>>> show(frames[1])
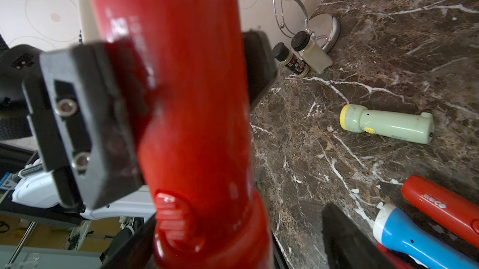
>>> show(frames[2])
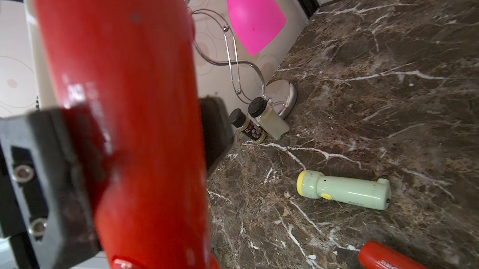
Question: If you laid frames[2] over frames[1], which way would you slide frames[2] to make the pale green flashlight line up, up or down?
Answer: up

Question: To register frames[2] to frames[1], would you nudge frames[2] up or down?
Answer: up

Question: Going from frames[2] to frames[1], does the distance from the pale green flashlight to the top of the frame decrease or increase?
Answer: decrease

